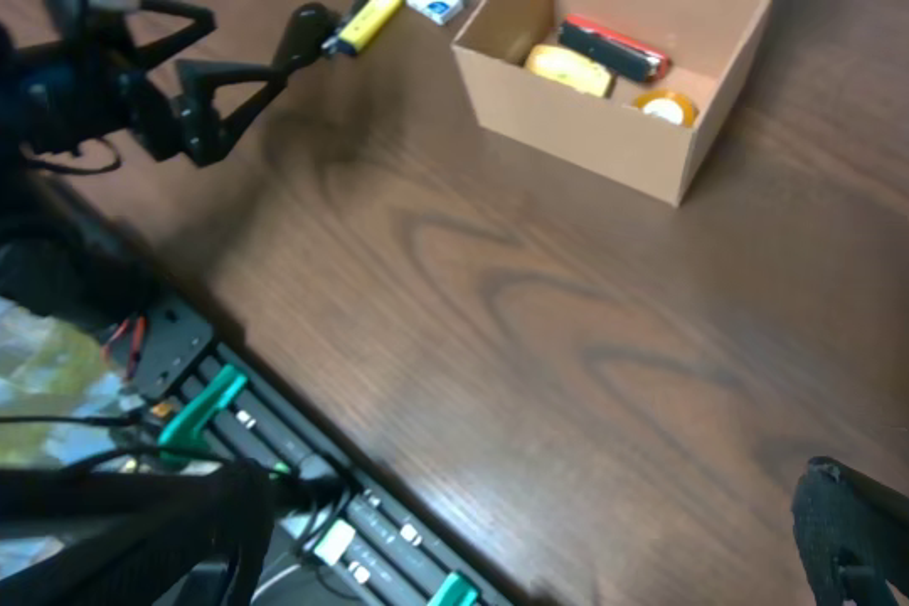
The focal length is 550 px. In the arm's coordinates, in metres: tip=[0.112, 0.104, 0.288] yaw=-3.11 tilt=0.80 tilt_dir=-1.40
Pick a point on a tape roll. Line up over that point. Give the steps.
Tape roll: pixel (677, 103)
Going straight down, the gripper lands at: (588, 508)
Error right in the image ≈ 0.084 m
Error up in the image ≈ 0.312 m
Image right, in the arm's axes = (cos(yaw), sin(yaw)) = (cos(-3.11), sin(-3.11)) = (-1.000, -0.032)
Image up, in the arm's axes = (-sin(yaw), cos(yaw)) = (0.032, -1.000)
Move = error right · image right + error up · image up = 0.084 · (-1.000, -0.032) + 0.312 · (0.032, -1.000) = (-0.074, -0.315) m
Goal = tip + move = (0.112, 0.104) + (-0.074, -0.315) = (0.038, -0.211) m
Length of the move = √((-0.074)² + (-0.315)²) = 0.324 m
Lined up before moving (within 0.02 m)? 0.324 ≥ 0.02, so no
